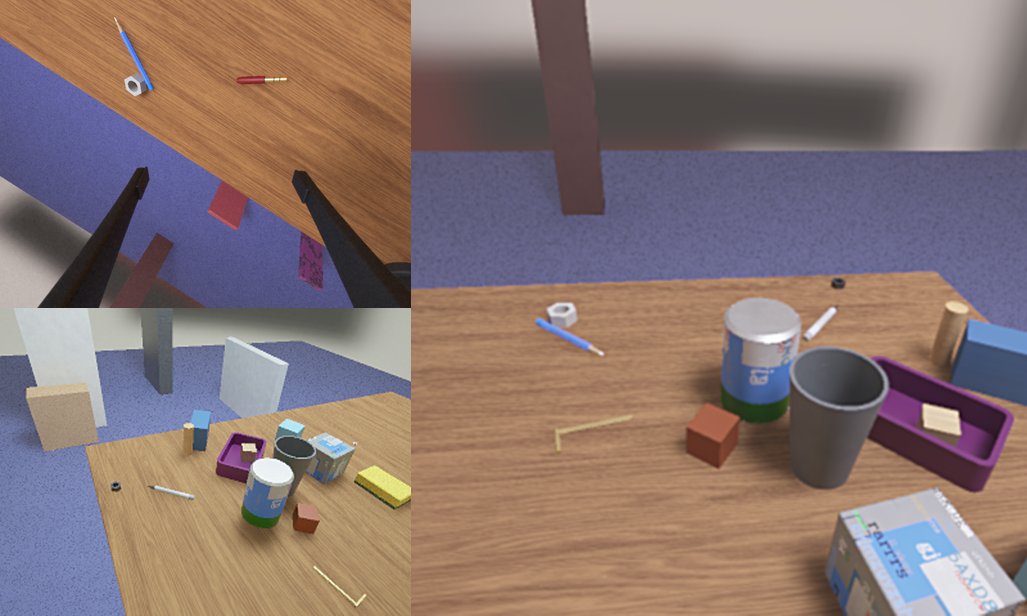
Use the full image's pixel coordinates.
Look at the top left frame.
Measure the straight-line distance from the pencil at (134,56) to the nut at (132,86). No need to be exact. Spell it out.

fifty-six millimetres

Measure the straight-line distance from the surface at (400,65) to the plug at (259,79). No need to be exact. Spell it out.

one hundred fifty-four millimetres

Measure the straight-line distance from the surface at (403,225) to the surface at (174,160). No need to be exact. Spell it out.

one thousand six hundred forty-three millimetres

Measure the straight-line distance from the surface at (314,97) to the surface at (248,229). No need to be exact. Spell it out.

one thousand nine hundred eighty-three millimetres

